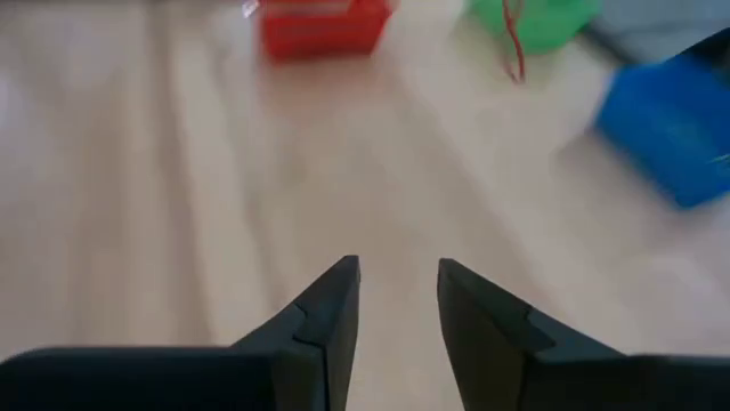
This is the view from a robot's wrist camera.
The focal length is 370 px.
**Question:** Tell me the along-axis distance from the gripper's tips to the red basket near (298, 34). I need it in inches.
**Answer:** 12.6 in.

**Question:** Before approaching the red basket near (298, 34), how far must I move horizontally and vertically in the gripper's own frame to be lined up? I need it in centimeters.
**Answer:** 8.2 cm to the left, then 8.9 cm up.

